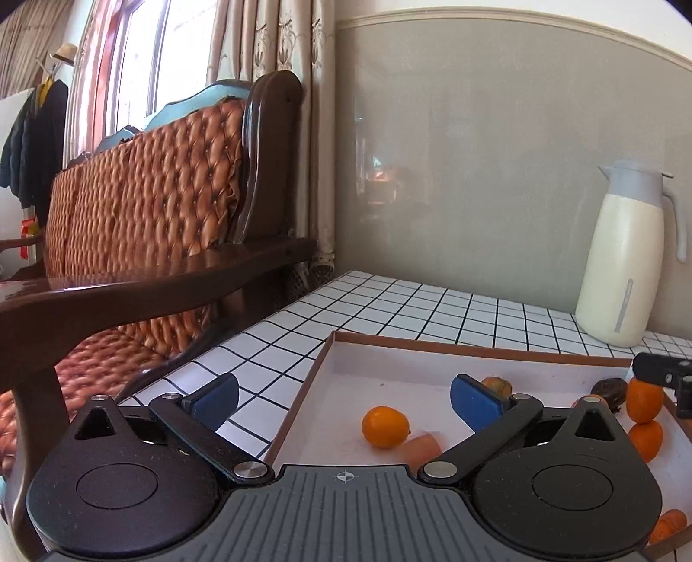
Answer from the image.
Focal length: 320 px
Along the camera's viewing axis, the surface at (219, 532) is 0.041 meters out.
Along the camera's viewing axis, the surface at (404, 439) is 0.218 meters out.
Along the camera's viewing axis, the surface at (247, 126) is 0.502 meters out.
